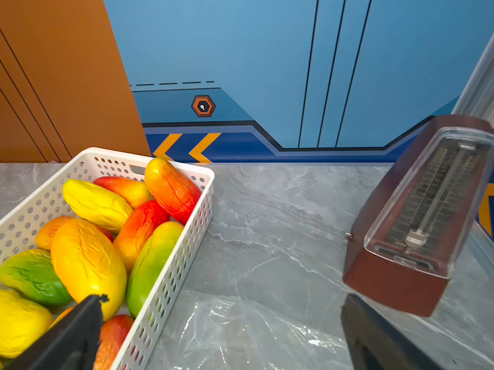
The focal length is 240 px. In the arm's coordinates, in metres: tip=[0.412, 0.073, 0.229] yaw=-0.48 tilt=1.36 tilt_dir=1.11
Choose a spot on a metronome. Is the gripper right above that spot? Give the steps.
Metronome: pixel (409, 219)
Spot straight below the gripper: below the image
Error right in the image ~ 0.173 m
Error up in the image ~ 0.117 m
Image right, in the arm's axes = (cos(yaw), sin(yaw)) = (cos(-0.48), sin(-0.48)) = (0.887, -0.462)
Image up, in the arm's axes = (-sin(yaw), cos(yaw)) = (0.462, 0.887)
Move = error right * image right + error up * image up = 0.173 * (0.887, -0.462) + 0.117 * (0.462, 0.887) = (0.208, 0.024) m
Target = tip + move = (0.412, 0.073) + (0.208, 0.024) = (0.620, 0.097) m
Distance to move = sqrt(0.208**2 + 0.024**2) = 0.209 m
Lined up (within 0.02 m)? 0.209 >= 0.02, so no
